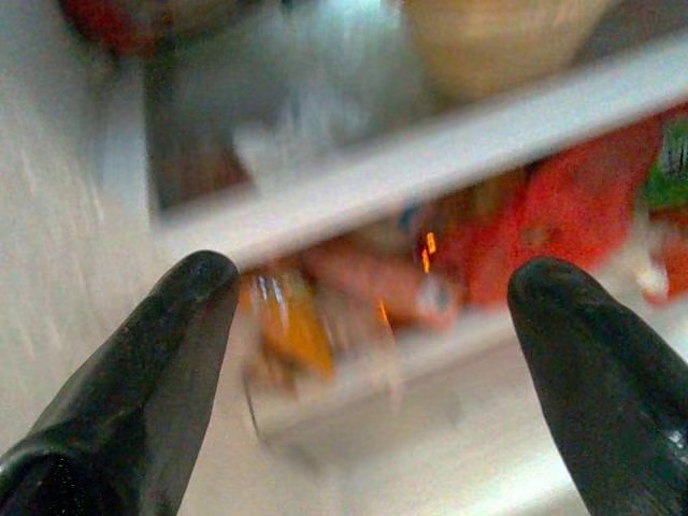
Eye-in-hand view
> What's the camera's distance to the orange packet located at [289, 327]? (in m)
0.373
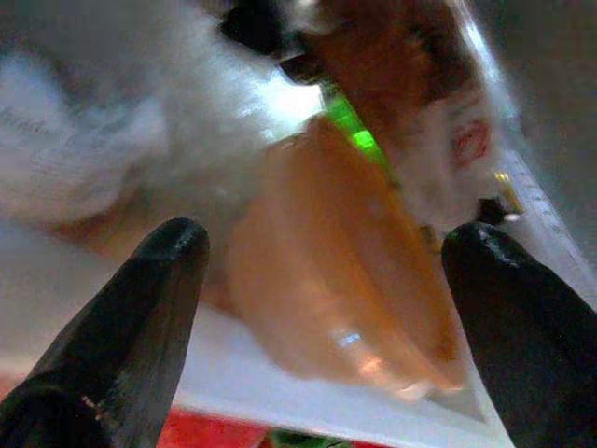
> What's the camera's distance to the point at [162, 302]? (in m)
0.068
